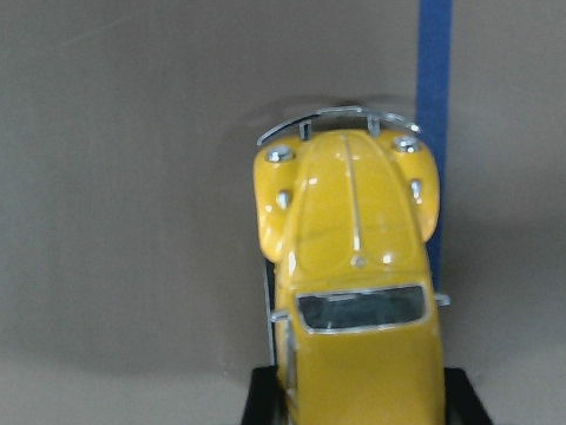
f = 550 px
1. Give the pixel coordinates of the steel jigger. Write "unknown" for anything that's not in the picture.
unknown
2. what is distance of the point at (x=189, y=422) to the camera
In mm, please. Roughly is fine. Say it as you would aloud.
one hundred seventy-six millimetres
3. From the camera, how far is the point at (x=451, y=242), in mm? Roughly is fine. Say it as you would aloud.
one hundred seventy-one millimetres
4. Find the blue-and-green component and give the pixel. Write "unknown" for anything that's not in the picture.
unknown
